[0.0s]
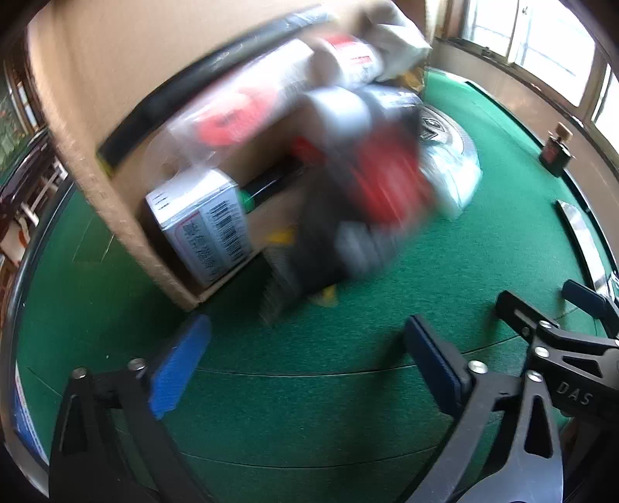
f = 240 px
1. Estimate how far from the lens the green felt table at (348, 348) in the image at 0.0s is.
108 millimeters
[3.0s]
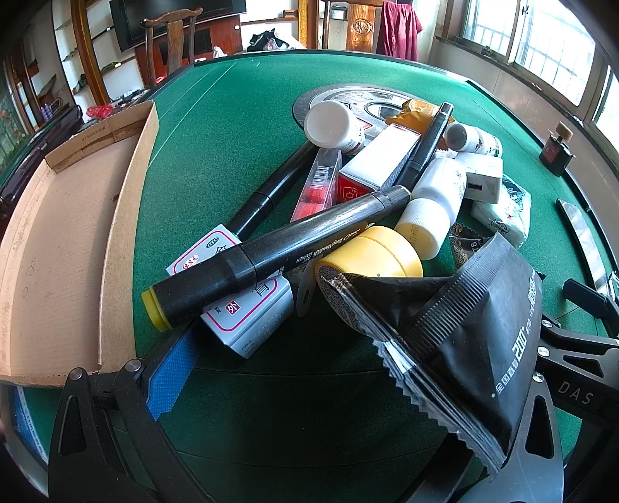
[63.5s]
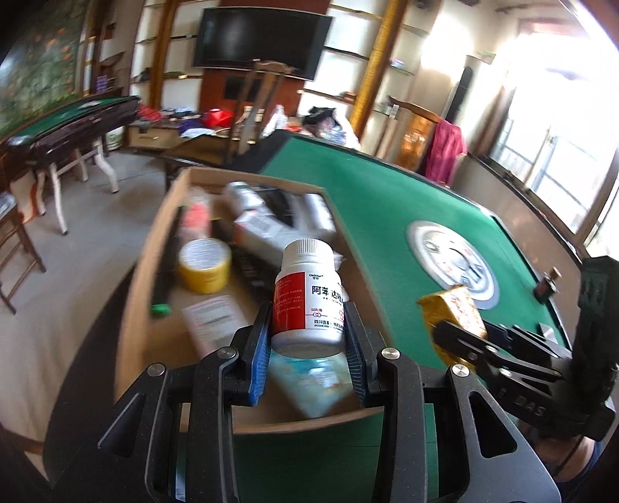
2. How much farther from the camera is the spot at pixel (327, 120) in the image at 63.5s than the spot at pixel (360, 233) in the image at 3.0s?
1577 millimeters
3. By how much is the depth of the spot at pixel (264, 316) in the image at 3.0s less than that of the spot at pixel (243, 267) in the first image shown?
42 millimeters
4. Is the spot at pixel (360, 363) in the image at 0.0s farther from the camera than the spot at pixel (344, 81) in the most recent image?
No
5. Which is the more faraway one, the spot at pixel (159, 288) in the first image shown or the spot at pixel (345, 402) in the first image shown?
The spot at pixel (159, 288) in the first image shown
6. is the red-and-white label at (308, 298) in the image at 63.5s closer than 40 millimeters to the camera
No
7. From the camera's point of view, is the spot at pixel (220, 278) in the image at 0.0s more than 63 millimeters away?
Yes
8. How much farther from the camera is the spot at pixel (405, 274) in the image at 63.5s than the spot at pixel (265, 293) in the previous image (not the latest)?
228 millimeters
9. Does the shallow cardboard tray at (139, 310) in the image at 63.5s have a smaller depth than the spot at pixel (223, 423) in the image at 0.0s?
No
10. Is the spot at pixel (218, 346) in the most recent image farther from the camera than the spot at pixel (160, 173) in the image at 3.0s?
No
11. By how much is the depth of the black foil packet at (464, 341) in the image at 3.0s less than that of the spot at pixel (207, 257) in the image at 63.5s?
138 millimeters
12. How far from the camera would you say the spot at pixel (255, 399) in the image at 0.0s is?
95 millimeters
